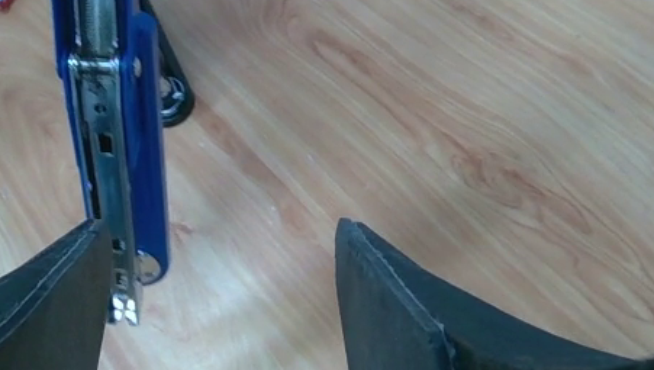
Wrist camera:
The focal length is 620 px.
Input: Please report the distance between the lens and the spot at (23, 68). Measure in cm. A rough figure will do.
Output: 46cm
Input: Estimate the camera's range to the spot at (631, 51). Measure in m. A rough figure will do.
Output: 0.40m
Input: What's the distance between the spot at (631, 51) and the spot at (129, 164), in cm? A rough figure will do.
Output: 33cm
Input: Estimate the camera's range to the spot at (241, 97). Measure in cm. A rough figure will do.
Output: 42cm
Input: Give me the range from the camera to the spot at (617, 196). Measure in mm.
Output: 372mm
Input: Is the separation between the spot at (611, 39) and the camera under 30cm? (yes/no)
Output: no
